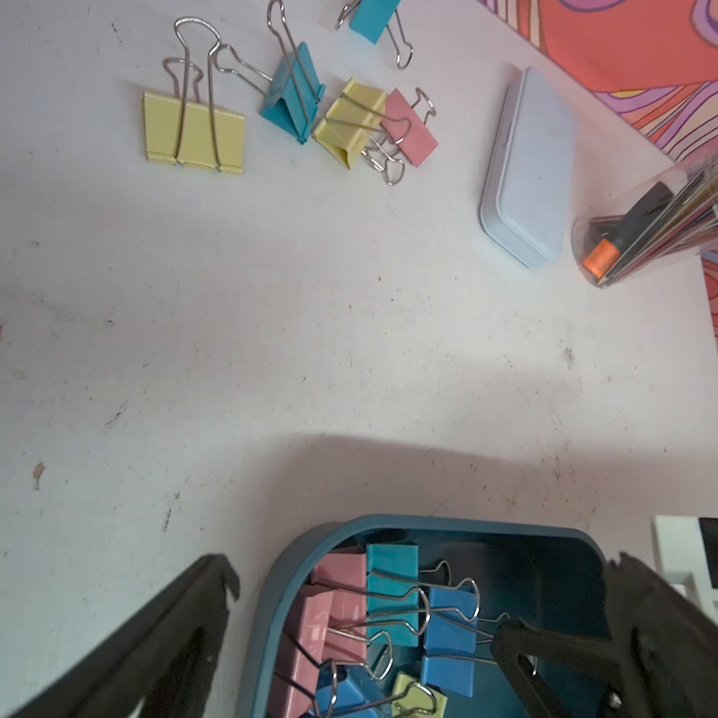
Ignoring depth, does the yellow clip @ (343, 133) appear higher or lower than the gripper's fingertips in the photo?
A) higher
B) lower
A
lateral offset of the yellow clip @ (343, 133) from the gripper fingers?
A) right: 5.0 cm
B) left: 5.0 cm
B
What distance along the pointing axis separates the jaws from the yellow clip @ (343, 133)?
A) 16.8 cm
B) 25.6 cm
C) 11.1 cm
B
